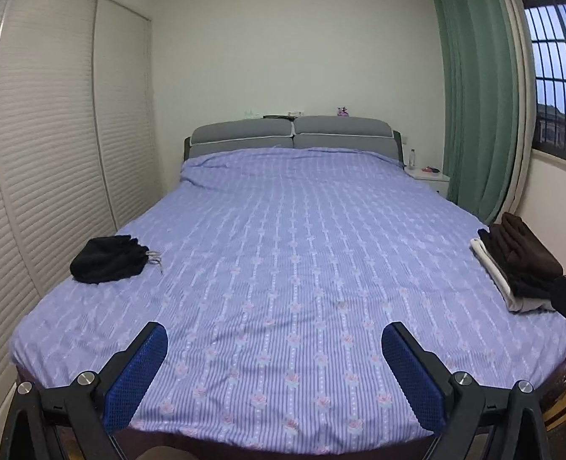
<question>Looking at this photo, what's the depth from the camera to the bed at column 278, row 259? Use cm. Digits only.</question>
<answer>70.8</answer>
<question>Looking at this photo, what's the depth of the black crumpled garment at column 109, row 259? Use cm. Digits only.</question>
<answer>65.0</answer>
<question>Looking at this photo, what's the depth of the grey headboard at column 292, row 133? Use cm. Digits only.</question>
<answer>217.8</answer>
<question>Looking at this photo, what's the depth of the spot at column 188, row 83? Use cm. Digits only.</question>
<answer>222.0</answer>
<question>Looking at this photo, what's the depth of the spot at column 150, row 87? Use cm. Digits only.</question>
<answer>217.4</answer>
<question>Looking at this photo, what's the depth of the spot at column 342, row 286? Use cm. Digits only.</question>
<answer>59.4</answer>
